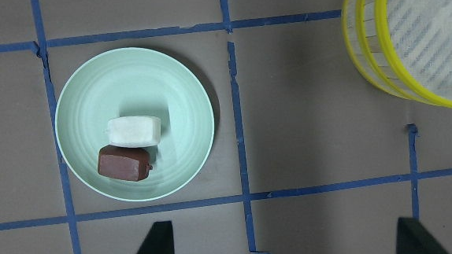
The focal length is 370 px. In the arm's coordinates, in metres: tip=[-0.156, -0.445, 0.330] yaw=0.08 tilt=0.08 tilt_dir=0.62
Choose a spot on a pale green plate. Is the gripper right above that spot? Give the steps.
Pale green plate: at (127, 81)
Where the gripper would land: (248, 123)
Error right in the image ≈ -0.159 m
Error up in the image ≈ 0.062 m
Image right, in the arm's axes = (cos(yaw), sin(yaw)) = (cos(0.08), sin(0.08)) = (0.997, 0.080)
Image up, in the arm's axes = (-sin(yaw), cos(yaw)) = (-0.080, 0.997)
Move = error right · image right + error up · image up = -0.159 · (0.997, 0.080) + 0.062 · (-0.080, 0.997) = (-0.163, 0.049) m
Goal = tip + move = (-0.156, -0.445) + (-0.163, 0.049) = (-0.319, -0.396) m
Distance to move = √((-0.163)² + 0.049²) = 0.170 m
Lined up (within 0.02 m)? 0.170 ≥ 0.02, so no
